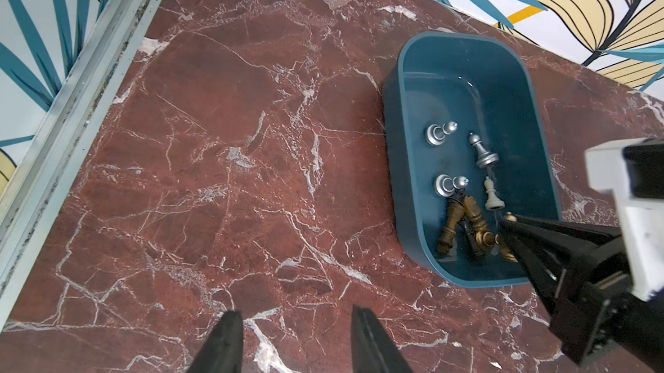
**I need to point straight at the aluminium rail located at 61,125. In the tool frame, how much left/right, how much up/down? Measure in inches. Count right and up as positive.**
[-9.9, -1.4]

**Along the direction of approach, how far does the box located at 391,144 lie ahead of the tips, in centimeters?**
24.0

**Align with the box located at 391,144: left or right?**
right

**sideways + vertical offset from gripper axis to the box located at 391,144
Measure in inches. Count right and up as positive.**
[4.1, -2.3]

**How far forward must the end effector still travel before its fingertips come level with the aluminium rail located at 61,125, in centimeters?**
23.9

